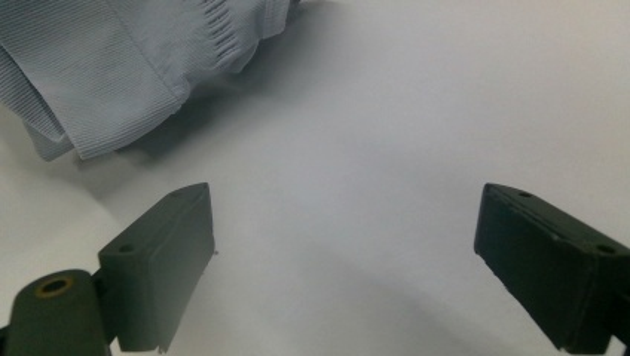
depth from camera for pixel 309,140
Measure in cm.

20.3 centimeters

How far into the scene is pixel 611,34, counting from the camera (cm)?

23.8 centimeters

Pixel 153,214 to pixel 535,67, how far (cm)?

25.6 centimeters

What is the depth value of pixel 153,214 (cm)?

7.9 centimeters

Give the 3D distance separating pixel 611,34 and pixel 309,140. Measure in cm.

24.0 centimeters

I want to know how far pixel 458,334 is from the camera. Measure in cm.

12.3 centimeters

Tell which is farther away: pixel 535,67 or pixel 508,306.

pixel 535,67

